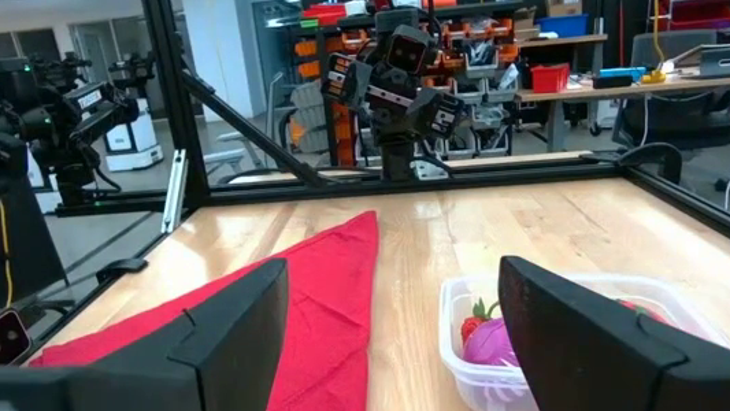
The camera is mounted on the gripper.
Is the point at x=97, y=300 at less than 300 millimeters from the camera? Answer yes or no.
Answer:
no
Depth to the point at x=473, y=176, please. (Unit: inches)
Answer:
30.1 inches
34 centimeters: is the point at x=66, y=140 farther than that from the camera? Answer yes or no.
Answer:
yes
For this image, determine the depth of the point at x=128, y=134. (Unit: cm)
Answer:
494.5 centimeters
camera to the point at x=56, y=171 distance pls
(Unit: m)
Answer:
0.765 meters
